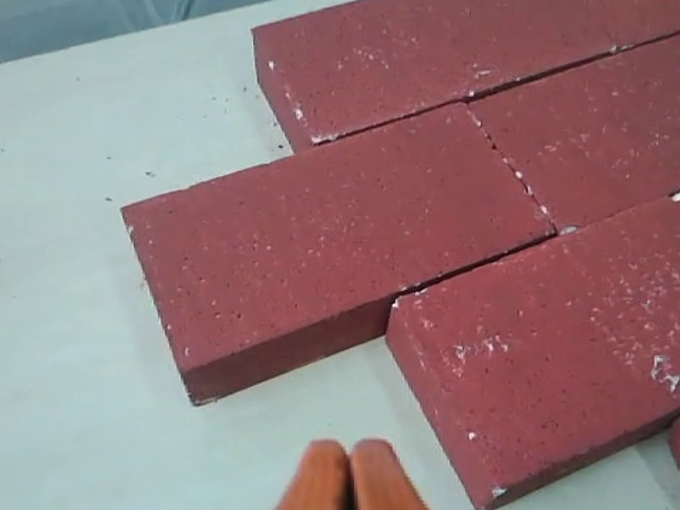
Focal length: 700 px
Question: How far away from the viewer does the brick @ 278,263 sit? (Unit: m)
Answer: 0.409

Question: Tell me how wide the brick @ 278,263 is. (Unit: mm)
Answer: 125

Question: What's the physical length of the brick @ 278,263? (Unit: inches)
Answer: 9.2

